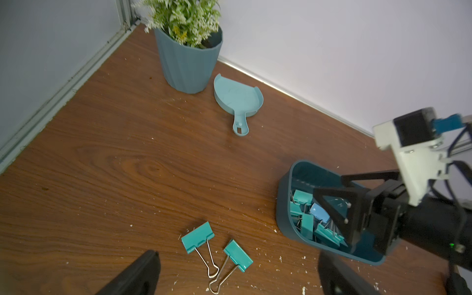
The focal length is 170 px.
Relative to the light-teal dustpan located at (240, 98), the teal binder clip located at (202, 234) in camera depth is closer.
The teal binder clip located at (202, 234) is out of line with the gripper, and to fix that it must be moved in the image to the right.
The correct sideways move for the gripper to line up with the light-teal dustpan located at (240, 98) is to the right.
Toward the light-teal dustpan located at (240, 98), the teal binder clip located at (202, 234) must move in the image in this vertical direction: up.
